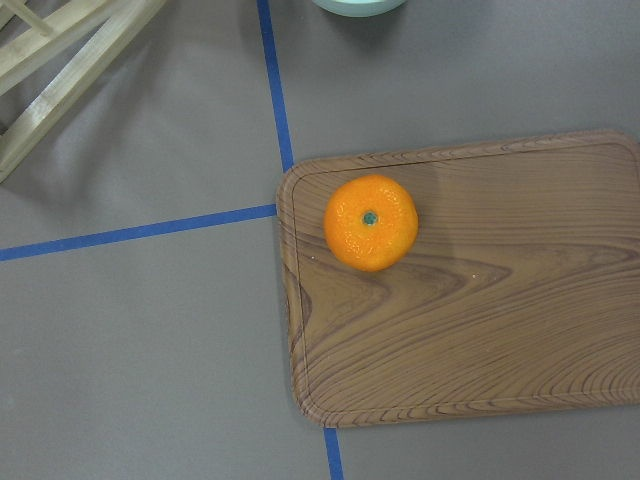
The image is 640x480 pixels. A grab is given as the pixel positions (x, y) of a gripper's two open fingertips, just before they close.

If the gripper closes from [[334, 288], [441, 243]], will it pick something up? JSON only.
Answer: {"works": false, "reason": "slips"}

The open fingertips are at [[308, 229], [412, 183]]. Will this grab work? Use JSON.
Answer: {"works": true}

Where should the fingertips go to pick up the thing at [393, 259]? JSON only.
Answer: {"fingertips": [[315, 207], [425, 244]]}

